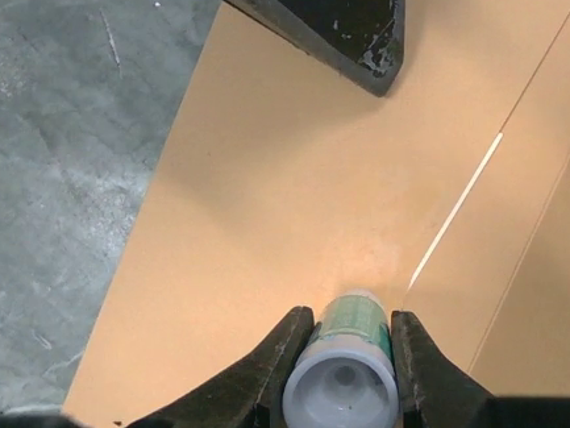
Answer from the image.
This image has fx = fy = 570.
depth of the spot at pixel (71, 291):
18cm
real distance the spot at pixel (257, 358) to the spot at pixel (169, 95):
10cm
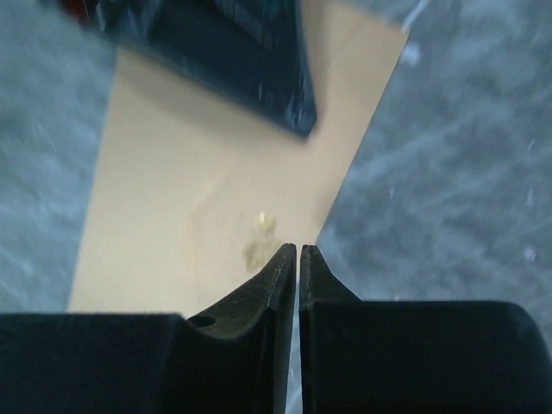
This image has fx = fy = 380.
depth of the spot at pixel (170, 180):
18cm
real distance the spot at pixel (170, 180) to the spot at pixel (219, 155):
3cm
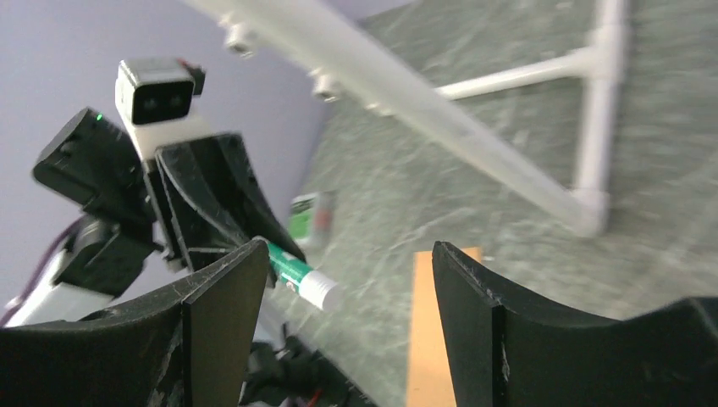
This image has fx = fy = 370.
depth of the spot at pixel (500, 258):
46cm
real distance the spot at pixel (654, 210) to the spot at pixel (500, 258):
17cm
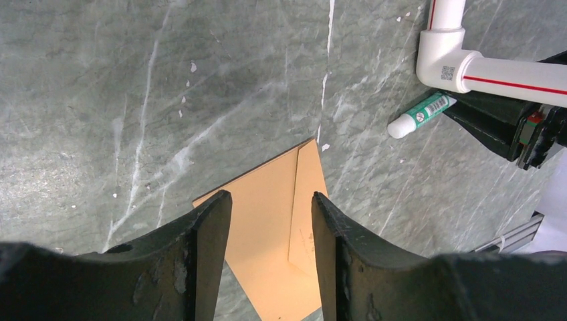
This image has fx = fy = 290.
depth of the spot at pixel (523, 46):
34cm
real distance the spot at pixel (105, 155) to the spot at pixel (523, 46):
45cm
